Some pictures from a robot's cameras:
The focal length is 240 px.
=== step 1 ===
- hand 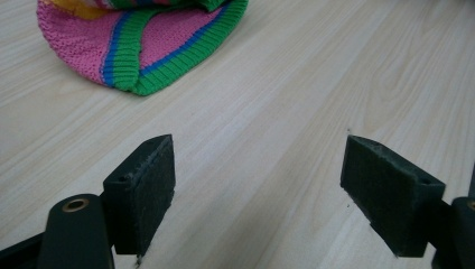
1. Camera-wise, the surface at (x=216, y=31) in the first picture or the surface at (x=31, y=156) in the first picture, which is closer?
the surface at (x=31, y=156) in the first picture
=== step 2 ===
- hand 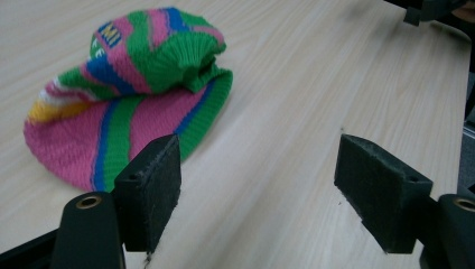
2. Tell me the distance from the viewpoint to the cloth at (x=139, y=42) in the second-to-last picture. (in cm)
about 18.9 centimeters
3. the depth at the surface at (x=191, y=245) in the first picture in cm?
about 12.2 centimeters
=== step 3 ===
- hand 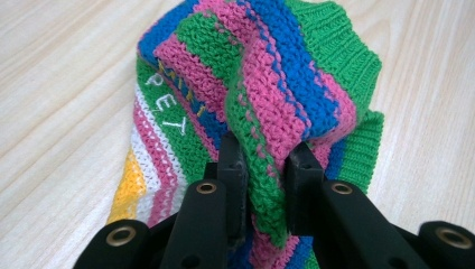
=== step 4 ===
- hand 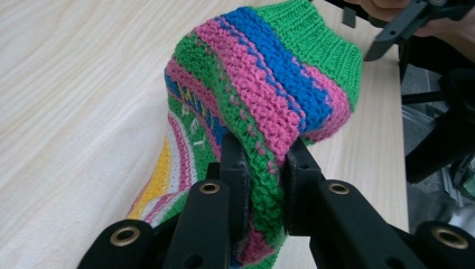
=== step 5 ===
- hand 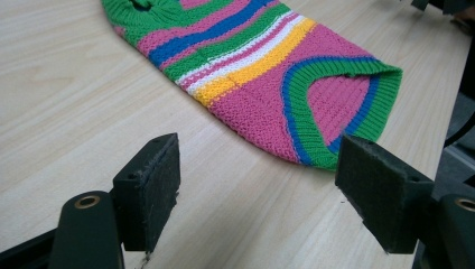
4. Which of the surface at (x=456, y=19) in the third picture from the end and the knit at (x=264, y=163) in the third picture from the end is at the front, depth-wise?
the knit at (x=264, y=163) in the third picture from the end
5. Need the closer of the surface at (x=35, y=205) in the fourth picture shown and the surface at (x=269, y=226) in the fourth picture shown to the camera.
the surface at (x=269, y=226) in the fourth picture shown
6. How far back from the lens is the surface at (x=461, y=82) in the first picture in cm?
about 21.0 centimeters
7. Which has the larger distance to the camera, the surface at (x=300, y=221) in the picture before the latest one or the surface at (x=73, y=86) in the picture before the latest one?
the surface at (x=73, y=86) in the picture before the latest one
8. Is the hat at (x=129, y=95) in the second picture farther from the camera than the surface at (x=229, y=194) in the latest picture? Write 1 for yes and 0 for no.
1
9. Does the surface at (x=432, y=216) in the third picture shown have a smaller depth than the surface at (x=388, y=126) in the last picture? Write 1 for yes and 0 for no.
1
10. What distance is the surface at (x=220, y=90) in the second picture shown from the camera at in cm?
about 22.5 centimeters
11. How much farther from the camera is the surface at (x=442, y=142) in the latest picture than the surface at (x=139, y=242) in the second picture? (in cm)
13.2 centimeters
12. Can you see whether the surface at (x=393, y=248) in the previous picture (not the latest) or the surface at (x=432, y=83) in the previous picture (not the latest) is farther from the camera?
the surface at (x=432, y=83) in the previous picture (not the latest)
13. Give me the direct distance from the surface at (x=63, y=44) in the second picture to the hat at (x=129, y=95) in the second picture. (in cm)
about 11.5 centimeters
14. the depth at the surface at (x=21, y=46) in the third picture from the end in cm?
about 14.6 centimeters
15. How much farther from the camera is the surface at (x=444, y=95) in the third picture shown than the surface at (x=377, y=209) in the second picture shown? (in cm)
8.1 centimeters
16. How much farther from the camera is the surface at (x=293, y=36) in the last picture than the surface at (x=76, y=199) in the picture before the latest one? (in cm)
7.1 centimeters
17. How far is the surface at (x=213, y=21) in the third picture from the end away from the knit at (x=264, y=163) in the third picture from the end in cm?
about 5.7 centimeters
